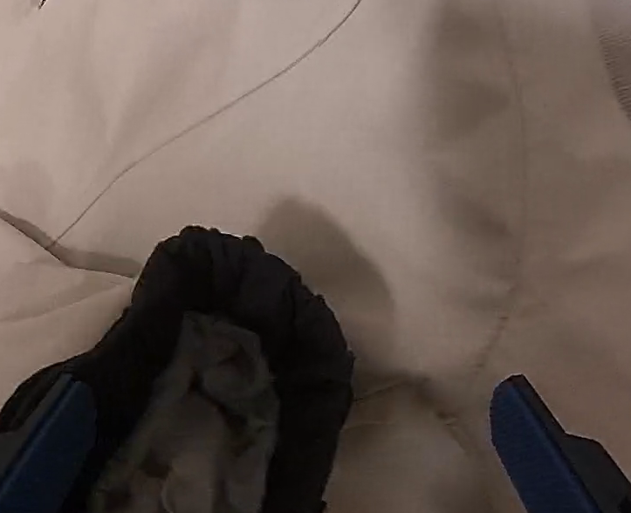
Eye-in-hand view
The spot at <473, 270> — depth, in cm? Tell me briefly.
Estimated at 15.1cm.
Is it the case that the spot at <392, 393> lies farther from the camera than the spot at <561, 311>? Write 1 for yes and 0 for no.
1
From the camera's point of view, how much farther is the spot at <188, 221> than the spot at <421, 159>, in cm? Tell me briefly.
About 5.1cm further away.
